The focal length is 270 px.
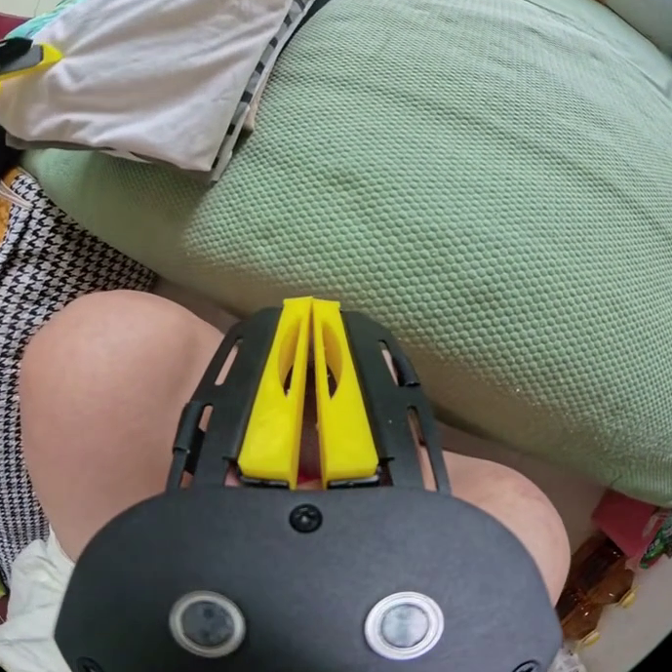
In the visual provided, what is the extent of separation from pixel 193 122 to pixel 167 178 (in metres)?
0.093

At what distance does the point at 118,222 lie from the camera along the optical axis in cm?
27.0

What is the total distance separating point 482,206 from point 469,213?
14 mm

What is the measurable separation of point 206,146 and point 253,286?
0.449 feet

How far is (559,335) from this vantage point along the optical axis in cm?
17.5

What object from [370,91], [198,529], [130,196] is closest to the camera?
[198,529]

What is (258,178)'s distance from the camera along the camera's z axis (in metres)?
0.222

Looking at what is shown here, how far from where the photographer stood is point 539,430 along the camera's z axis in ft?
0.660

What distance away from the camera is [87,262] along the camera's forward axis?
0.455 metres

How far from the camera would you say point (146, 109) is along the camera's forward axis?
0.153m

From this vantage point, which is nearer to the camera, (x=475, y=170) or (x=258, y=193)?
(x=475, y=170)

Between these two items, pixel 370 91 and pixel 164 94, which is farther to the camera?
pixel 370 91

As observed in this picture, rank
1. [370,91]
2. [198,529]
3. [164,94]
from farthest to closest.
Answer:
1. [370,91]
2. [164,94]
3. [198,529]

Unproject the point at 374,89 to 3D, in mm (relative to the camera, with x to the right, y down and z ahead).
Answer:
(43, -245, 203)

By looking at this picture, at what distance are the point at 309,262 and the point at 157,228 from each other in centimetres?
19.5

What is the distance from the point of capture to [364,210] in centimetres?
20.3

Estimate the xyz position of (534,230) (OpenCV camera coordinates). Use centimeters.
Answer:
(16.4, -8.1, 17.8)

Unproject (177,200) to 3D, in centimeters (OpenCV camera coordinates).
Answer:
(-17.2, -14.5, 24.0)

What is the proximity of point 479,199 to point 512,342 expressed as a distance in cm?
11.6

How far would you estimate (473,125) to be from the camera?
0.617 feet

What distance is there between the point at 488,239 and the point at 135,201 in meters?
0.381

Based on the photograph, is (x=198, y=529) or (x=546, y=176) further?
(x=546, y=176)

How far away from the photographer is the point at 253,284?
0.776 feet
